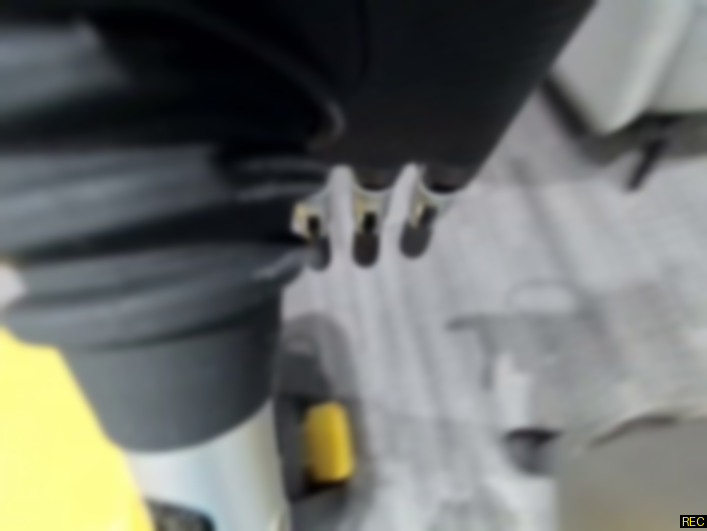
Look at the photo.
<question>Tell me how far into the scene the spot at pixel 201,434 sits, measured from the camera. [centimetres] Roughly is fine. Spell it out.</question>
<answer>six centimetres</answer>
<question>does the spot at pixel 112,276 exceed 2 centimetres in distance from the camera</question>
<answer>yes</answer>
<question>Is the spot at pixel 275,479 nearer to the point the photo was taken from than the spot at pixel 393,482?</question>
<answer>yes</answer>
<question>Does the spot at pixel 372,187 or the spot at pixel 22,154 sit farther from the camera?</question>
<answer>the spot at pixel 372,187</answer>
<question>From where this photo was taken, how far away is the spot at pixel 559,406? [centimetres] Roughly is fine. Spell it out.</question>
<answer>forty-nine centimetres</answer>
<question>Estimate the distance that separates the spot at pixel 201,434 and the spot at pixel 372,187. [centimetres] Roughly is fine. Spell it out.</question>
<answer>ten centimetres</answer>
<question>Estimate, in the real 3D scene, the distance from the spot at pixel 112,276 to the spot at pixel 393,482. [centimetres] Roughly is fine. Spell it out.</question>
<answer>fifty-nine centimetres</answer>
